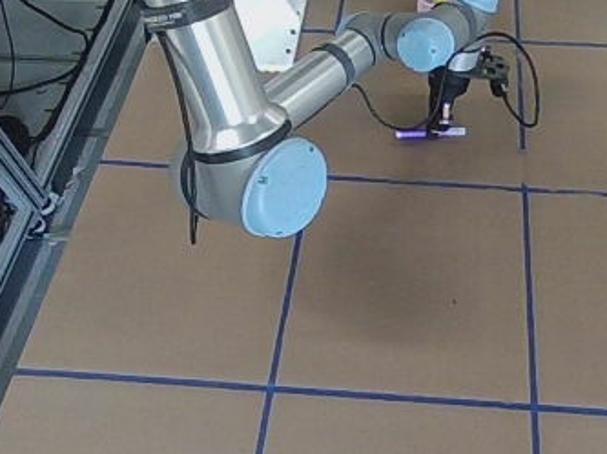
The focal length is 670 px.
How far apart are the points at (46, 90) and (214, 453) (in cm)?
187.1
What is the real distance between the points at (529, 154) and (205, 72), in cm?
74.9
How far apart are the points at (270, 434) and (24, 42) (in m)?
2.194
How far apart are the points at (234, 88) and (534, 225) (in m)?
0.656
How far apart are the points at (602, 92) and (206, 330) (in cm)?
90.1
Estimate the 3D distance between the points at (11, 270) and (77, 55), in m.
0.867
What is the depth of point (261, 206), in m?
0.734
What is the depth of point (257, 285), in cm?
112.6
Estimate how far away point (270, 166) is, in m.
0.726
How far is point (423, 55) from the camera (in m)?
0.999
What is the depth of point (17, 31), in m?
2.606
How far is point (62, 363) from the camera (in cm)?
104.6
